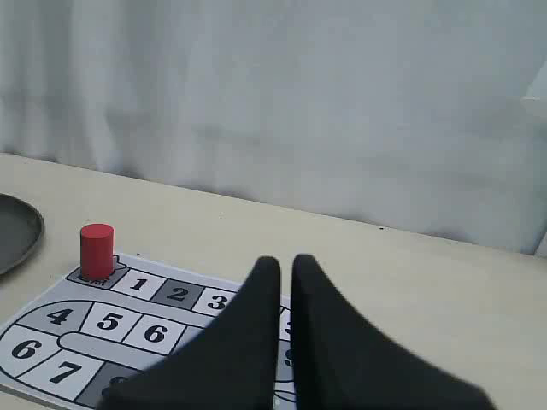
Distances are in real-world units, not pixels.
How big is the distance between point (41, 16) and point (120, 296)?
1.630ft

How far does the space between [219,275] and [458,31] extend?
480 millimetres

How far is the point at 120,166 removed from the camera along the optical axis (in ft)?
2.515

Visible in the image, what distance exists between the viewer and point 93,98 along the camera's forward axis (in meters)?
0.724

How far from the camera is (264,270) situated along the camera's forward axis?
0.104m

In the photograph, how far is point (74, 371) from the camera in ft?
1.177

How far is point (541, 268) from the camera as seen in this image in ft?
2.251

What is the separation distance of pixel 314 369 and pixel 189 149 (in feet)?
2.267

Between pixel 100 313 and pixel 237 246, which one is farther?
pixel 237 246

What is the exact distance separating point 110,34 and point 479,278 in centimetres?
67.9

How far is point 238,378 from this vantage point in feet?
0.191

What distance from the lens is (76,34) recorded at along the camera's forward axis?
686 millimetres

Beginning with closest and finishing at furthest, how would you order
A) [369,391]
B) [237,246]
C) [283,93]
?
1. [369,391]
2. [237,246]
3. [283,93]

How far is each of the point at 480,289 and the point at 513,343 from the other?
111mm

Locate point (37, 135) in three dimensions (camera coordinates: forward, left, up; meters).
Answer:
(0.765, 0.423, 0.096)

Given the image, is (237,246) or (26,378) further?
(237,246)

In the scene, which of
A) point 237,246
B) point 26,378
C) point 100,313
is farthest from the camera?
point 237,246

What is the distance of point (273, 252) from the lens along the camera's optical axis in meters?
0.594

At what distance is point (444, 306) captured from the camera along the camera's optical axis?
539 mm

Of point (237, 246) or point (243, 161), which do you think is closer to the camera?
point (237, 246)

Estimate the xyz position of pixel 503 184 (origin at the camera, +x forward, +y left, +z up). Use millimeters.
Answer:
(688, -375, 6)

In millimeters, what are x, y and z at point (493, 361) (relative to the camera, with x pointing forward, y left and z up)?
(458, -238, -186)
